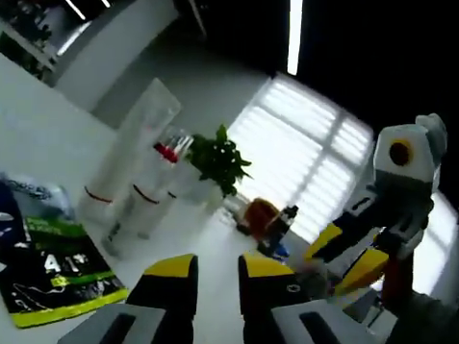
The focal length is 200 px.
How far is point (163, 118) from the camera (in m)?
0.243
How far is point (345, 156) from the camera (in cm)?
219.4
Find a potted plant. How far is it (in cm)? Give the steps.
Pixel: (216, 157)
Endpoints: (199, 135), (234, 184)
Apparent size = √((234 − 199)² + (184 − 135)²) = 60 px
Actual size ≈ 29.9 cm
Depth = focal length × actual size ÷ apparent size = 200 × 29.9 ÷ 60 = 99.7 cm
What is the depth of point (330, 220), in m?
2.048
